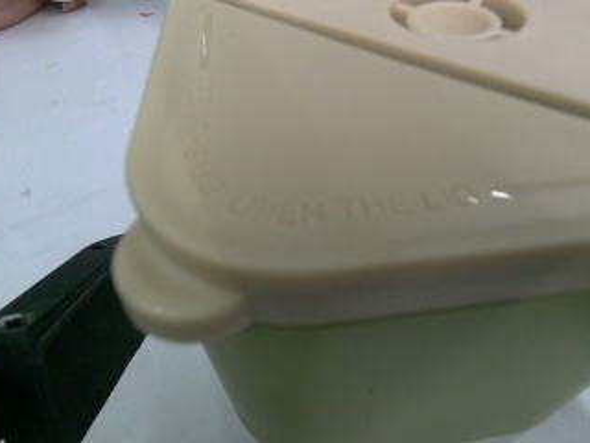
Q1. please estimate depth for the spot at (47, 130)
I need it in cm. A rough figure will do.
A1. About 25 cm.

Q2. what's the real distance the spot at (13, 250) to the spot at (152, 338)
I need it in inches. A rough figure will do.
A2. Close to 4 in.

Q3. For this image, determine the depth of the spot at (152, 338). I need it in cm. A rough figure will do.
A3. Looks like 16 cm.

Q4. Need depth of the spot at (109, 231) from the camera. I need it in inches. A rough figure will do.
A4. Its depth is about 8 in.

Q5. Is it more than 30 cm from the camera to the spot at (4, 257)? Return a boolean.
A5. False

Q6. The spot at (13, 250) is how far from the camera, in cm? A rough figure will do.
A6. Its depth is about 19 cm.

